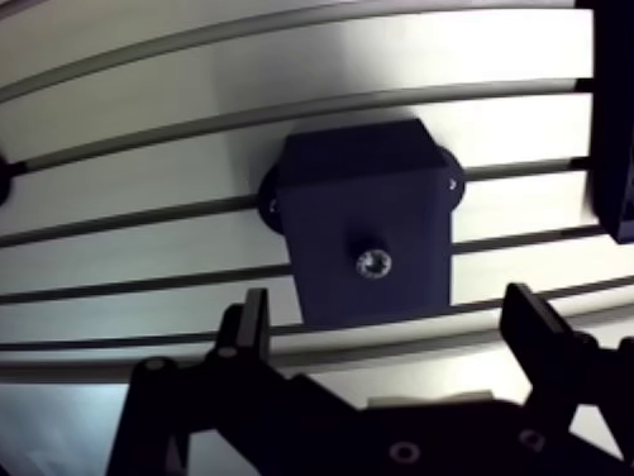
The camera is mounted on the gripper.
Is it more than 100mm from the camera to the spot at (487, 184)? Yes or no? Yes
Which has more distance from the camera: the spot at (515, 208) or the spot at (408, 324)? The spot at (408, 324) is further.
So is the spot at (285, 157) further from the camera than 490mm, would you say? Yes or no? No
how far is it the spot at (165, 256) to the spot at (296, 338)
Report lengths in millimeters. Approximately 109mm.
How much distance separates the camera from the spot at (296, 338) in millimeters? Somewhere near 340mm.
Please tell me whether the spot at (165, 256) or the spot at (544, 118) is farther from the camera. The spot at (165, 256), I'd say.
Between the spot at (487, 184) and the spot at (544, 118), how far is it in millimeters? roughly 53mm
